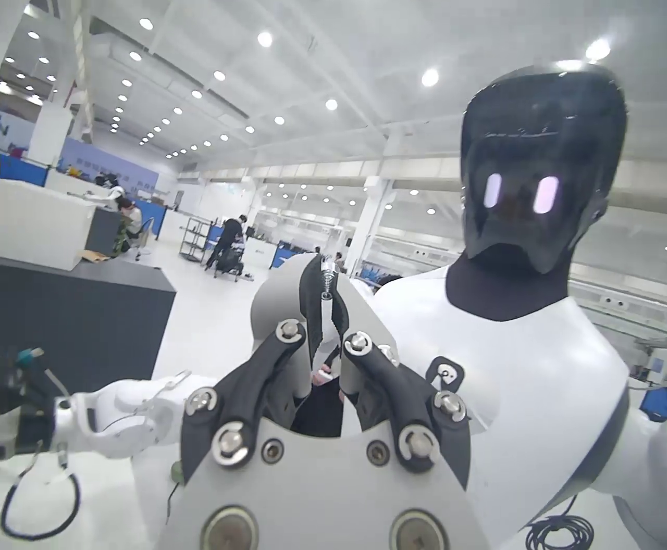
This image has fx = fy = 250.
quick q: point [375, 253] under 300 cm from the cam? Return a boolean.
False
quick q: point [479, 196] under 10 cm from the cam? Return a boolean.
False
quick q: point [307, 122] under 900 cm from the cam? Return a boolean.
True
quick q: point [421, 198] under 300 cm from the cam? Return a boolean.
False
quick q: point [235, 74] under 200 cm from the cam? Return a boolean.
False
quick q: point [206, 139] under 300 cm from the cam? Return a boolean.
False
